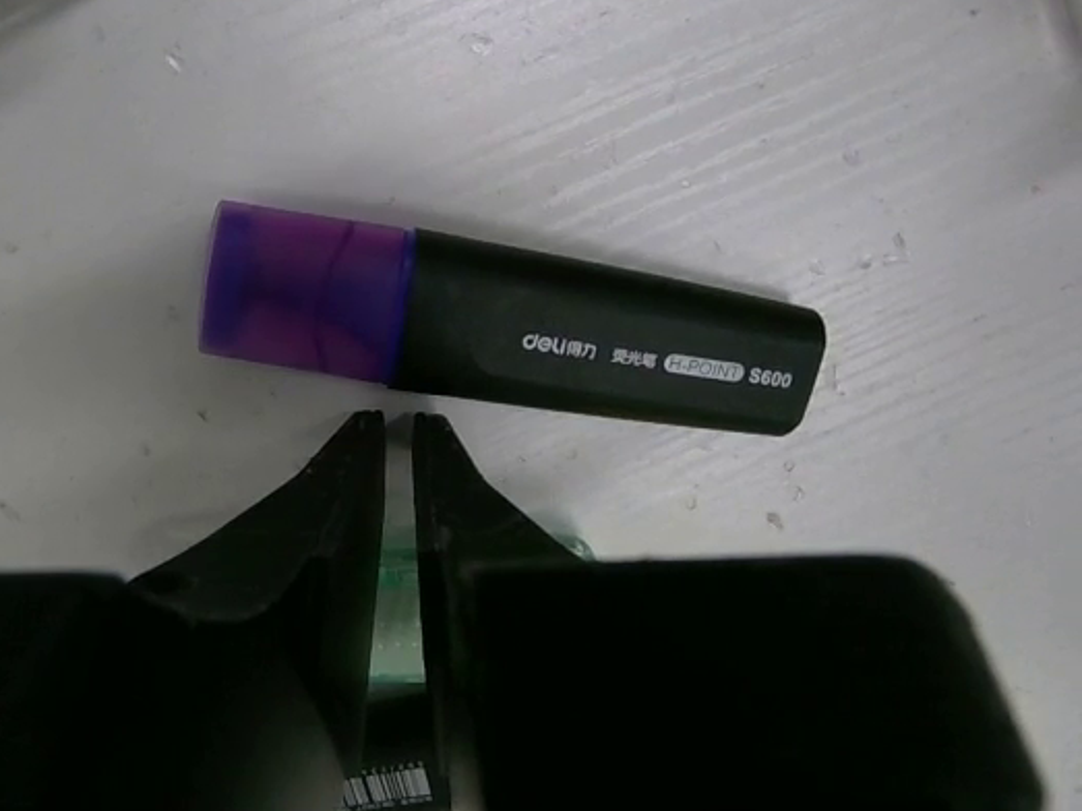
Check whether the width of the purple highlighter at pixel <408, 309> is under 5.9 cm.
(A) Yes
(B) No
(A) Yes
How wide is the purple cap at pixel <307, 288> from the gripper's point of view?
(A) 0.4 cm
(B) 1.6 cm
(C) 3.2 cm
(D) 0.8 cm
(C) 3.2 cm
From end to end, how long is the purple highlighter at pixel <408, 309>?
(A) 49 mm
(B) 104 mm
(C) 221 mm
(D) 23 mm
(B) 104 mm
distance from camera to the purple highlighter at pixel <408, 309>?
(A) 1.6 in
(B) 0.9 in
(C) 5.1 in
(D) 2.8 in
(C) 5.1 in
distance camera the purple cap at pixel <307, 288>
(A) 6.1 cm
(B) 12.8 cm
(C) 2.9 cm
(B) 12.8 cm
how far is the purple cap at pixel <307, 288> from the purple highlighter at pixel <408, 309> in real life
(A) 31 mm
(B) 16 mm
(B) 16 mm
